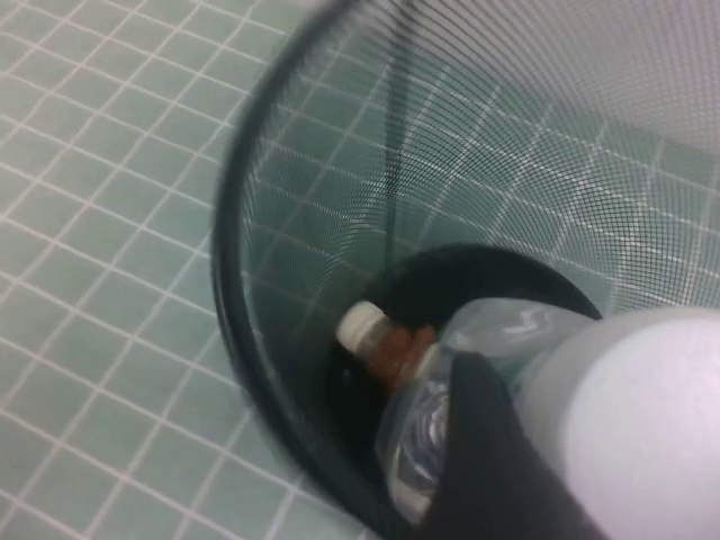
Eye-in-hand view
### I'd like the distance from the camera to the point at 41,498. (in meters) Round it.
Looks like 0.42 meters.

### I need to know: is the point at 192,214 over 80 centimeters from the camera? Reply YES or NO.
NO

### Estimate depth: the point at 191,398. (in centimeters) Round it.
46 centimeters.

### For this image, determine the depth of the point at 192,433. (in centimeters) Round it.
It's 45 centimeters away.

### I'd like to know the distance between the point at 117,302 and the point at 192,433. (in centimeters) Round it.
~12 centimeters

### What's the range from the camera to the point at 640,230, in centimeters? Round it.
Roughly 54 centimeters.

